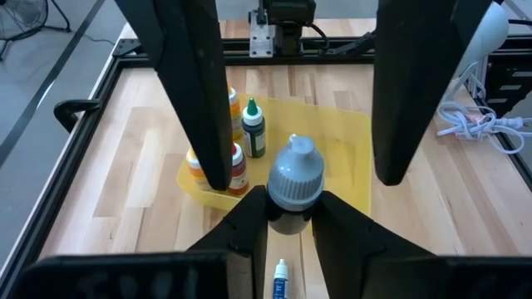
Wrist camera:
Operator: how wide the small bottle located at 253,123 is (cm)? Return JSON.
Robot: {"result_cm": 3.2}
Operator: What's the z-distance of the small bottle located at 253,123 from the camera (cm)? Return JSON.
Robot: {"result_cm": 38.4}
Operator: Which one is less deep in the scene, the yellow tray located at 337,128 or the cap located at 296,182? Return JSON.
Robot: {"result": "cap"}
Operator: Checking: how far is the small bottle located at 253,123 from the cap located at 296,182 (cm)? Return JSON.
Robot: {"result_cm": 31.2}
